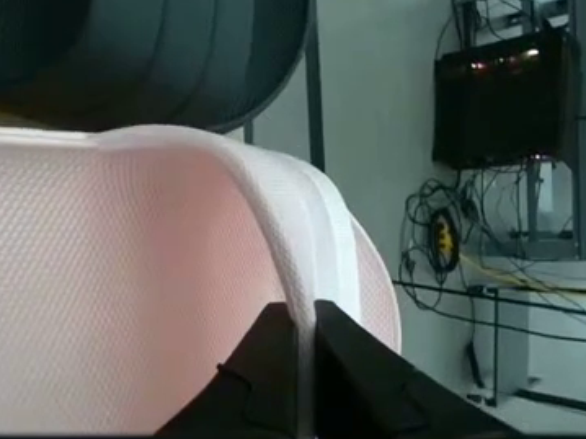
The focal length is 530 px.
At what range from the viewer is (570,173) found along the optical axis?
7.376 feet

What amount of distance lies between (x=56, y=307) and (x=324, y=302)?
67 millimetres

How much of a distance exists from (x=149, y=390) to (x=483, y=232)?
2.612 m

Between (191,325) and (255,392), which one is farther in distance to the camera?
(191,325)

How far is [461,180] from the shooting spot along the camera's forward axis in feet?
8.290

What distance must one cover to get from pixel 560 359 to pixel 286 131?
2.378 meters

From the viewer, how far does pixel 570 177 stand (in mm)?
2261

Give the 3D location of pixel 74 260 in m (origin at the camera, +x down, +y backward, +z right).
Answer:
(0.010, -0.125, -0.054)

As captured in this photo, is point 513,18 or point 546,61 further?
point 513,18

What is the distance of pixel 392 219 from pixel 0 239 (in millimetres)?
2058

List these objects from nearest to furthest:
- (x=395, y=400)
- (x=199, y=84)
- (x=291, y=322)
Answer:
(x=395, y=400), (x=291, y=322), (x=199, y=84)

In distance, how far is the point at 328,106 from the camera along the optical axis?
1829 mm

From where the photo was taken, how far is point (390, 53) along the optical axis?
2138 mm

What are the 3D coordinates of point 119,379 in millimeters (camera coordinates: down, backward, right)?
(41, -132, -45)

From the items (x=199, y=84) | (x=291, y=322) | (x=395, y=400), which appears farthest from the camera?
(x=199, y=84)

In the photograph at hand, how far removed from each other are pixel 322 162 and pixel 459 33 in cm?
126.4

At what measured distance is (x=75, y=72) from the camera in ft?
0.440

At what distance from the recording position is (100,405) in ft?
0.426

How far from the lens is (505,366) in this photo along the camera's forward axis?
8.752 ft

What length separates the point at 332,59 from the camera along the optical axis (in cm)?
185.1

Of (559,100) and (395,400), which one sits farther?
(559,100)

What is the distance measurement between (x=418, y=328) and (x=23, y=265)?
89.07 inches

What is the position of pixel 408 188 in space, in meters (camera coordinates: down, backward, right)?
(-0.126, -2.225, 0.468)
